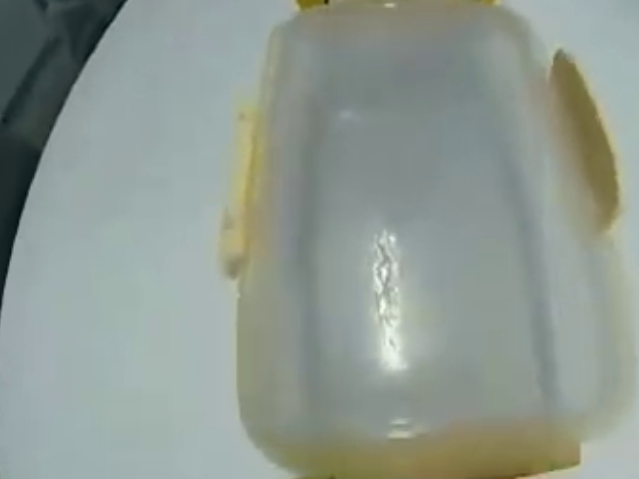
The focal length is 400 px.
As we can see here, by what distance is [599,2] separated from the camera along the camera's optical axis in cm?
24.1

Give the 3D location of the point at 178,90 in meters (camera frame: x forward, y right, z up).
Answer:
(0.253, -0.099, 0.103)

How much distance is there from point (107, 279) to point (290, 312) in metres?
0.12

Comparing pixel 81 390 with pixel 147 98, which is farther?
pixel 147 98

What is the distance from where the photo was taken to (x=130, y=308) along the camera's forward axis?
0.19 m

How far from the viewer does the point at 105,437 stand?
169 millimetres

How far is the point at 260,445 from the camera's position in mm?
153

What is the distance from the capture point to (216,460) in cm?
15.6

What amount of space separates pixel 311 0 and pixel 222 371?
0.549 feet

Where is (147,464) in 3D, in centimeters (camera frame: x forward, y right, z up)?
(16.0, -8.9, -10.2)

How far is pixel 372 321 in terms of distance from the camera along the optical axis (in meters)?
0.15

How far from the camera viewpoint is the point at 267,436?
0.490 feet

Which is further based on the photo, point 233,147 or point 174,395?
point 233,147

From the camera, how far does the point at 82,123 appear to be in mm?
266

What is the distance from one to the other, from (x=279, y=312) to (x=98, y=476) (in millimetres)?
137

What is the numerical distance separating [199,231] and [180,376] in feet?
0.24

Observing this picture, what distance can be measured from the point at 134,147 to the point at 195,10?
5.84 inches

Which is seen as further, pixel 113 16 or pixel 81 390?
pixel 113 16

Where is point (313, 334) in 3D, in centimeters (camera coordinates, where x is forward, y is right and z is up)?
(15.5, -0.3, -3.7)

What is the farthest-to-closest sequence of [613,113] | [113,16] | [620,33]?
[113,16] → [620,33] → [613,113]

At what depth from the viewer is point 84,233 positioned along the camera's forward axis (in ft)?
0.72

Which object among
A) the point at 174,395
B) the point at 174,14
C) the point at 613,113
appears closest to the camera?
the point at 174,395

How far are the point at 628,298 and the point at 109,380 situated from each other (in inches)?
10.34
